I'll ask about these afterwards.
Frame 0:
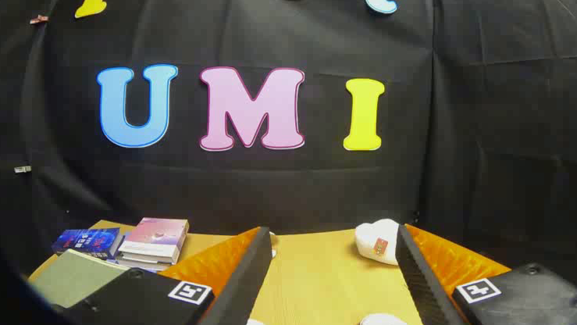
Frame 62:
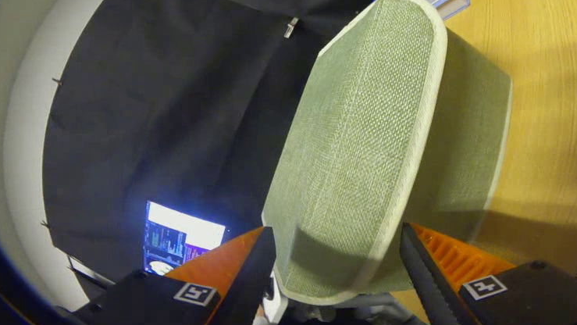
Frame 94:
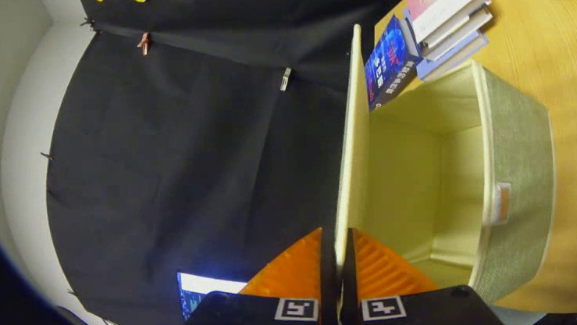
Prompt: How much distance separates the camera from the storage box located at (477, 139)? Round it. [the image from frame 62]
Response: Looks like 18 centimetres.

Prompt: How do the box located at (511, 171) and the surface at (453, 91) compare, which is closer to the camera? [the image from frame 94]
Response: The closer one is the box located at (511, 171).

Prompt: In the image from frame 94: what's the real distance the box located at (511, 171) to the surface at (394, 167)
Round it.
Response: That's roughly 20 centimetres.

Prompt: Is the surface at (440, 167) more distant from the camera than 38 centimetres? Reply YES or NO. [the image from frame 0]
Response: YES.

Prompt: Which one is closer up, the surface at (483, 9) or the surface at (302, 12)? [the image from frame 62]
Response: Should be the surface at (483, 9).

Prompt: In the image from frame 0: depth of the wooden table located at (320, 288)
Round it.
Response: Around 54 centimetres.

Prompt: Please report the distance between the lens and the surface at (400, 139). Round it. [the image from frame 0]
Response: The surface at (400, 139) sits about 94 centimetres away.

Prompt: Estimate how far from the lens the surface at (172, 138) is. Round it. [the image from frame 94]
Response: Close to 93 centimetres.

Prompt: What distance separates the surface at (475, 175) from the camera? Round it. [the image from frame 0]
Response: Looks like 77 centimetres.

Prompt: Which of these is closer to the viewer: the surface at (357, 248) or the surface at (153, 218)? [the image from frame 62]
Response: I'd say the surface at (357, 248).

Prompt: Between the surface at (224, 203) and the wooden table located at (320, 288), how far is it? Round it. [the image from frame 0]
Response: They're about 48 centimetres apart.

